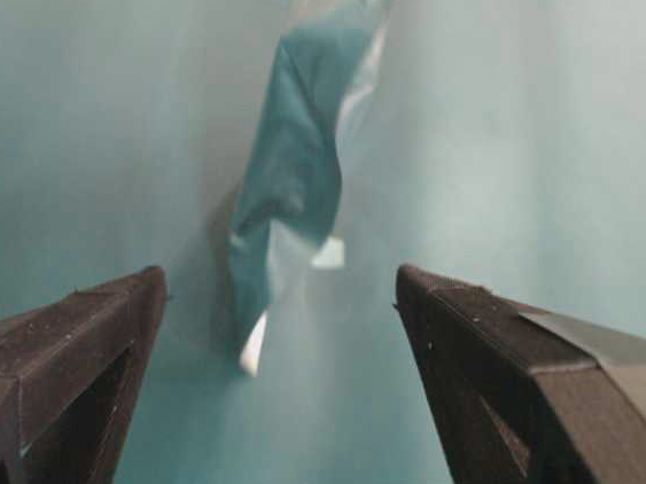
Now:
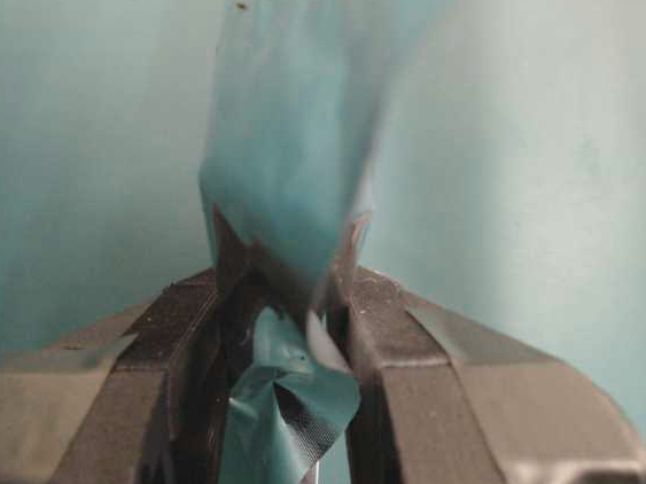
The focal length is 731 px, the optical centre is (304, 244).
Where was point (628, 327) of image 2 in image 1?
[522, 263]
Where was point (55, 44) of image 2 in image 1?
[115, 58]
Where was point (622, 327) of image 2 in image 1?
[518, 263]
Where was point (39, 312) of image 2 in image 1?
[104, 233]
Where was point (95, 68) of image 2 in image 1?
[144, 75]
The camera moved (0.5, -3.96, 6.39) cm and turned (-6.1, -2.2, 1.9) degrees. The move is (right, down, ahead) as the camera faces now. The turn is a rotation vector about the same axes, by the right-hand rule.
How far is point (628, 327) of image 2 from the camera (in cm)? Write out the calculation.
In image 1: (522, 263)
Lens distortion: small
With the camera's turn undone = (522, 263) rotated by (6.1, 2.2, -1.9) degrees = (553, 177)
Parallax in y = 177 - 327 = -150 px
Pixels from centre = 177 - 244 = -67 px
Depth = (focal length × move down - pixels from centre × move ahead) / parallax = (731 × (-3.96) - (-67) × 6.39) / (-150) = (-2894.76 - (-428.13)) / (-150) = -2466.63 / (-150) = 16.4 cm
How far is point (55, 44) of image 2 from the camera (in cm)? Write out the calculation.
In image 1: (115, 58)
Lens distortion: small
With the camera's turn undone = (115, 58) rotated by (6.1, 2.2, -1.9) degrees = (131, -19)
Parallax in x = 131 - 55 = 76 px
Pixels from centre = 131 - 304 = -173 px
Depth = (focal length × move right - pixels from centre × move ahead) / parallax = (731 × 0.5 - (-173) × 6.39) / 76 = (365.5 - (-1105.47)) / 76 = 1470.97 / 76 = 19.4 cm
